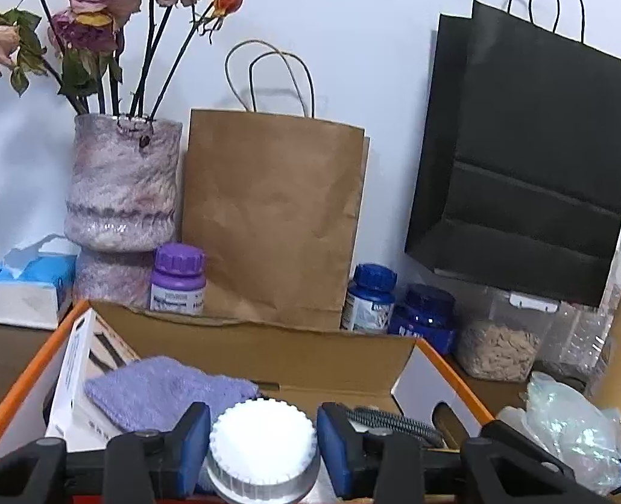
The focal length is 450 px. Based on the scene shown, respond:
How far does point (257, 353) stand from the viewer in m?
0.409

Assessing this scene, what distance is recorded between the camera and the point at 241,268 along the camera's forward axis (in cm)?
50.9

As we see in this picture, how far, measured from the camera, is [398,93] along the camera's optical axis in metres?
0.547

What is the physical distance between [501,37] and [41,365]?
547mm

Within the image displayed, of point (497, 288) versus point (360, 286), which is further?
point (360, 286)

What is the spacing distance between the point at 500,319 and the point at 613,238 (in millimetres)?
188

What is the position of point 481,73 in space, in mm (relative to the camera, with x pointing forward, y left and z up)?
(447, -191, 201)

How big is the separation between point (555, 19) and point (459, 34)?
212mm

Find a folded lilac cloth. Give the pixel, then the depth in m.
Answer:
[163,389], 0.287 m

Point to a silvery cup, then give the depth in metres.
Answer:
[258, 494], 0.108 metres

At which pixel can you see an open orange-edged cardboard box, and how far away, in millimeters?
[23,383], 223 millimeters

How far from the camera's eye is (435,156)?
0.509 metres

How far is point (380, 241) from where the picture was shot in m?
0.592

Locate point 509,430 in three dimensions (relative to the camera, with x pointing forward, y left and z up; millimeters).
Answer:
(164, -85, -72)

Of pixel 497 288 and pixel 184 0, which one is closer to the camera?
pixel 184 0

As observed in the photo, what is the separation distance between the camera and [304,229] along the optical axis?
0.500m

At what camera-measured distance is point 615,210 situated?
469 millimetres

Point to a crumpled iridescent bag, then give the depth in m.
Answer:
(570, 437), 0.145 m

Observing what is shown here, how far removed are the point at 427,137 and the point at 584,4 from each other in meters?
0.371

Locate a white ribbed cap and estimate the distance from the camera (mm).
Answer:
(261, 443), 117 mm

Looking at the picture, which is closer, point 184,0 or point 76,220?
point 184,0

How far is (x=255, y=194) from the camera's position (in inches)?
19.52
